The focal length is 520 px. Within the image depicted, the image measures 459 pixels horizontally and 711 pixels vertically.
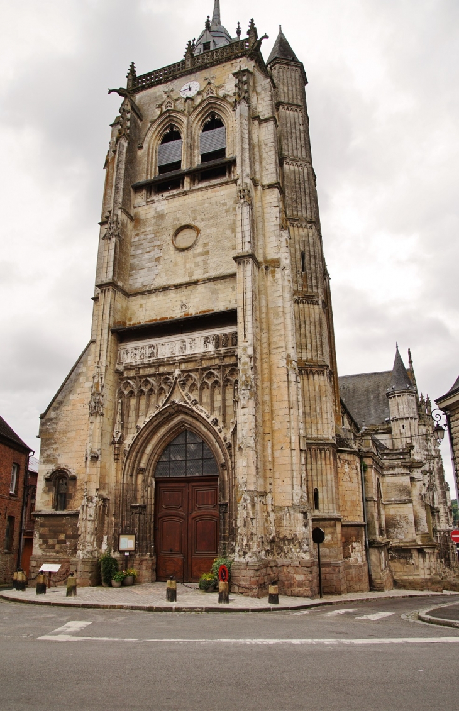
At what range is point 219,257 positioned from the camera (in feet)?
59.8

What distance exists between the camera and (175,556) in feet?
51.5

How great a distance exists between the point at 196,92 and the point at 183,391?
12.8 meters

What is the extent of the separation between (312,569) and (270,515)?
5.72 ft

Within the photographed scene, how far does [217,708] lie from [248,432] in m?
9.82

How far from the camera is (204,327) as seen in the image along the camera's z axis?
16969mm

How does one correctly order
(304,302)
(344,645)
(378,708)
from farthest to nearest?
(304,302), (344,645), (378,708)

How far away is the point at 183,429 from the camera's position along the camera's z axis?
16.7 meters

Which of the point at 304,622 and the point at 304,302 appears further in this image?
the point at 304,302

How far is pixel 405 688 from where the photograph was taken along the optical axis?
16.1ft

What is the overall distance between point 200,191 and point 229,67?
18.5 feet

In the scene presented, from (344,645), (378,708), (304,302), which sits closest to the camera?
(378,708)

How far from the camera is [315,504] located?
1611 cm

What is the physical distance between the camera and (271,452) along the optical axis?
14.9m

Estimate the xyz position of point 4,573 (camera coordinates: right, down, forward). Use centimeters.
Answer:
(-980, 948, 2273)

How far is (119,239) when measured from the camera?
19.2 meters

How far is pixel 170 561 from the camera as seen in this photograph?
15.7 meters

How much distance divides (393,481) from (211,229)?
43.1 feet

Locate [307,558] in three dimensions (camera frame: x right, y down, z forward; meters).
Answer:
(2.09, 5.41, 13.95)

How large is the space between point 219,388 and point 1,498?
12.8 meters

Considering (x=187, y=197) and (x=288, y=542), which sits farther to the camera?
(x=187, y=197)

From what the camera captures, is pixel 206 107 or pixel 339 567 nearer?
pixel 339 567

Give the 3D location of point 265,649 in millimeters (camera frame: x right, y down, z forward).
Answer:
(454, 3692, 6562)
